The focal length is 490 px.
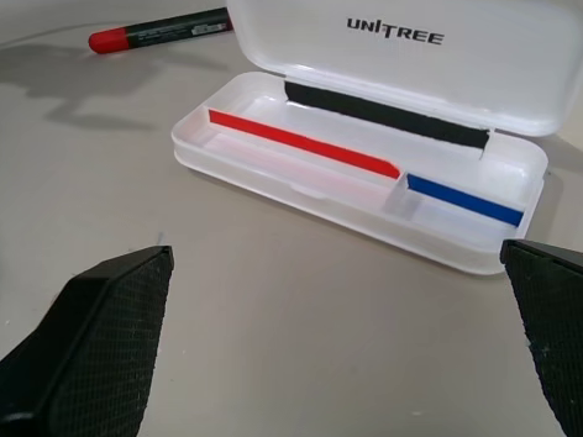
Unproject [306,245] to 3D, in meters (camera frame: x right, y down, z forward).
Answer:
(0.009, 0.014, 0.263)

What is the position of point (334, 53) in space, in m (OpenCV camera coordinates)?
(0.028, -0.106, 0.314)

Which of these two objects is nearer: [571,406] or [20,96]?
[571,406]

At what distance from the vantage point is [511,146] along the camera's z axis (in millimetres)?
291

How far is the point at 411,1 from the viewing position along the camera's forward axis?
0.254 m

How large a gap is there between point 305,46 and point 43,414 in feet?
0.987

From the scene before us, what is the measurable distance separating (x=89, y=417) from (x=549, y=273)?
76 millimetres

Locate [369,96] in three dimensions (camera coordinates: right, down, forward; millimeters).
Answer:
(51, -79, 318)

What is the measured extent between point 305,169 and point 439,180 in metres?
0.080

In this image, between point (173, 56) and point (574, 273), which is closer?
point (574, 273)

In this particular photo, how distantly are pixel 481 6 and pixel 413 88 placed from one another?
74 millimetres

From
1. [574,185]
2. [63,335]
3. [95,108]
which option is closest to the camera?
[63,335]

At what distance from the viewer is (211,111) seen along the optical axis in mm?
335

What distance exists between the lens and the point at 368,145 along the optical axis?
31.6 cm

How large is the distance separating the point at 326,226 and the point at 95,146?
182mm

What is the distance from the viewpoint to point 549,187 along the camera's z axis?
27.6cm

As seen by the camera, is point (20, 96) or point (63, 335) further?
point (20, 96)

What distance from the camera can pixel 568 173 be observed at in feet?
0.926

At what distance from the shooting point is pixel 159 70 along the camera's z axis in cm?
41.2

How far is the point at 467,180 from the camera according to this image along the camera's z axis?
284 millimetres

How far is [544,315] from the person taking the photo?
0.280 ft

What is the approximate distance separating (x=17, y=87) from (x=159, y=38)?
0.126 metres

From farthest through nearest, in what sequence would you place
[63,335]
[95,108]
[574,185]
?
[95,108], [574,185], [63,335]
